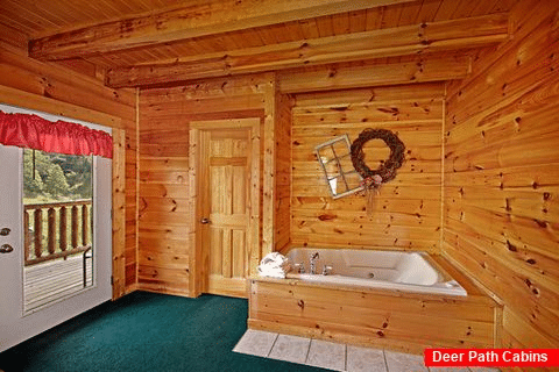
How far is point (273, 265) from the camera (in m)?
2.357
